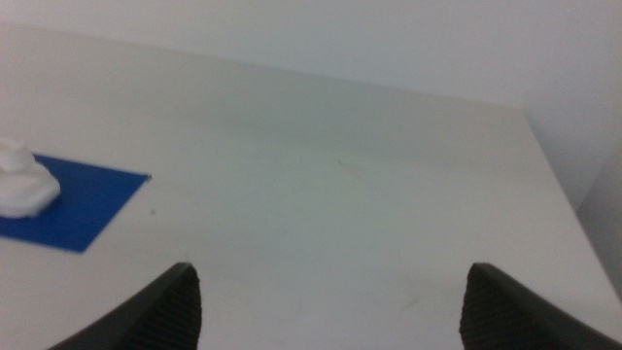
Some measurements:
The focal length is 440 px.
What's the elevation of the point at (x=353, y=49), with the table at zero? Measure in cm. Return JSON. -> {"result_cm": 4.4}
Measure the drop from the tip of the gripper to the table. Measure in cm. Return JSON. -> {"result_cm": 15.1}
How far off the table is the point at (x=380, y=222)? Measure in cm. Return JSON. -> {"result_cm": 0.0}
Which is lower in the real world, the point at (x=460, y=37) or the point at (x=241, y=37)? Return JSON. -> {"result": "point at (x=241, y=37)"}
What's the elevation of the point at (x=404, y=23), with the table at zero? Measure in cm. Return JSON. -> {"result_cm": 9.1}
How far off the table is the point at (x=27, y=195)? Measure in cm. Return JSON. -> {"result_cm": 1.6}
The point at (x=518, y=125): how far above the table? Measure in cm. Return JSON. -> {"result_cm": 0.0}
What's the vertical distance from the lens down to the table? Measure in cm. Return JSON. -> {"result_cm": 24.2}
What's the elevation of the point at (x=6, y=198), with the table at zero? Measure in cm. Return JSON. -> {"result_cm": 1.8}
